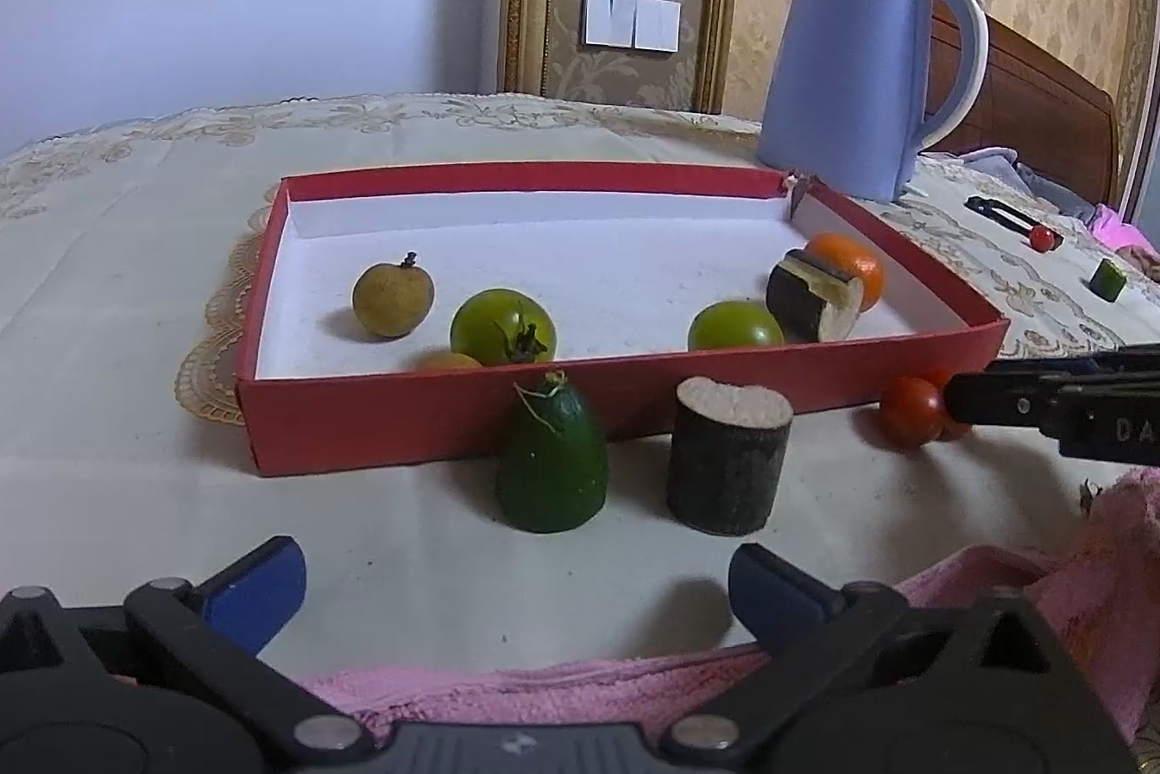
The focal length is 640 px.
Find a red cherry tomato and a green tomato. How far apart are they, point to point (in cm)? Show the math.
Red cherry tomato: pixel (911, 404), depth ~ 19.8 cm
Green tomato: pixel (499, 326), depth ~ 19.2 cm
Difference across the image ~ 14.8 cm
Depth difference = 19.8 - 19.2 = 0.6 cm
Straight-line distance = sqrt(difference across the image**2 + depth difference**2) = sqrt(14.8**2 + 0.6**2) = 14.8 cm
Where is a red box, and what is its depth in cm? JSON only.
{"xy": [307, 424], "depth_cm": 16.7}
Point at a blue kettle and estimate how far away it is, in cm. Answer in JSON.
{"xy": [844, 120], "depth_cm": 45.6}
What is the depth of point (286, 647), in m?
0.131
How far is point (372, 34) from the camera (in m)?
0.848
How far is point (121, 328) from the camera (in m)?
0.238
